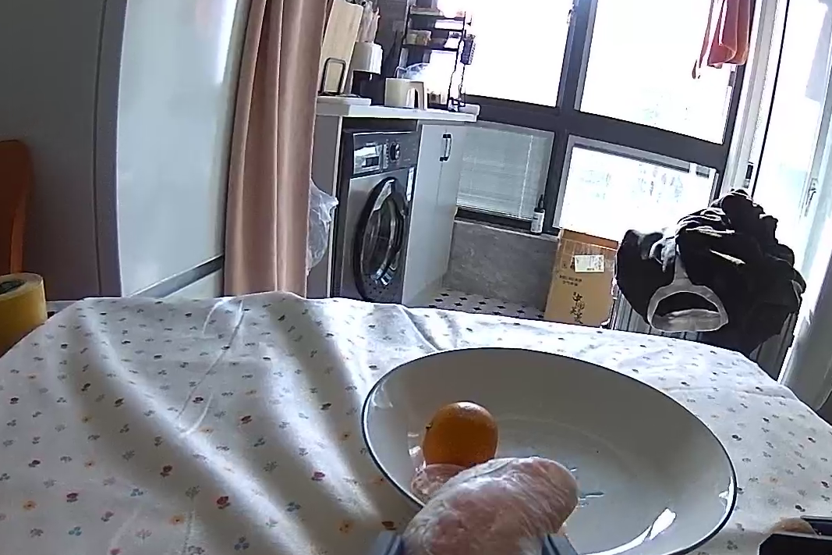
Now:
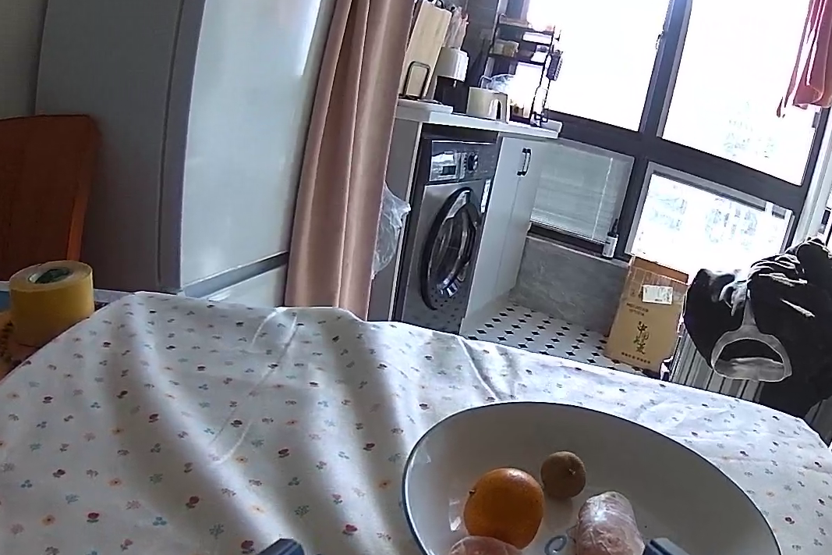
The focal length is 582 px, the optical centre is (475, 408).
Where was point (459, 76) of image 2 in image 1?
[375, 68]
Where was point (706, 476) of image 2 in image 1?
[651, 402]
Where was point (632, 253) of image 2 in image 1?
[560, 226]
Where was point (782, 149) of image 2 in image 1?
[700, 110]
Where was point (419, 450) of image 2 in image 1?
[373, 397]
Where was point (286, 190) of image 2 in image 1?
[216, 194]
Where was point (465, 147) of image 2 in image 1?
[386, 138]
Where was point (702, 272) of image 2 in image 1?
[630, 233]
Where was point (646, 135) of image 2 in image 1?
[563, 109]
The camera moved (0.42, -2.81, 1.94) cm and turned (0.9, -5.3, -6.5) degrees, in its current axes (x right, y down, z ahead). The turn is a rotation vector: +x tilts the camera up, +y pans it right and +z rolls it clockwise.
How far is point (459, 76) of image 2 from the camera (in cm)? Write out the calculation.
In image 1: (375, 68)
Lens distortion: too large to triangulate
Estimated depth ≈ 196.0 cm
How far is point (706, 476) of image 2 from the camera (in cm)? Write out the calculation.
In image 1: (651, 402)
Lens distortion: too large to triangulate
Estimated depth ≈ 34.4 cm
